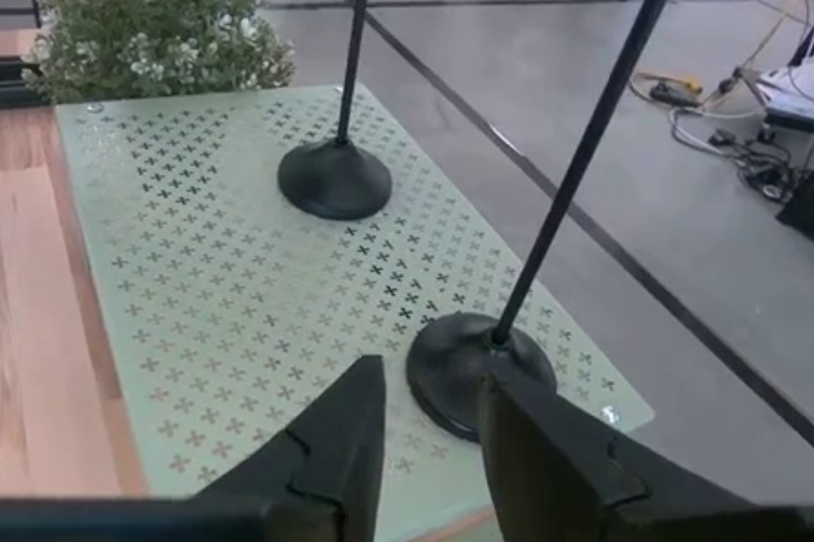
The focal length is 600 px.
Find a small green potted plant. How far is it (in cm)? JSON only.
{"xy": [154, 31], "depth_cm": 40.1}
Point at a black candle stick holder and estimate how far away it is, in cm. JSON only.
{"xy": [471, 347], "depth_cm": 26.0}
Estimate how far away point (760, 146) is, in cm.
269.5
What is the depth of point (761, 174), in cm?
251.3
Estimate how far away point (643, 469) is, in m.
0.065
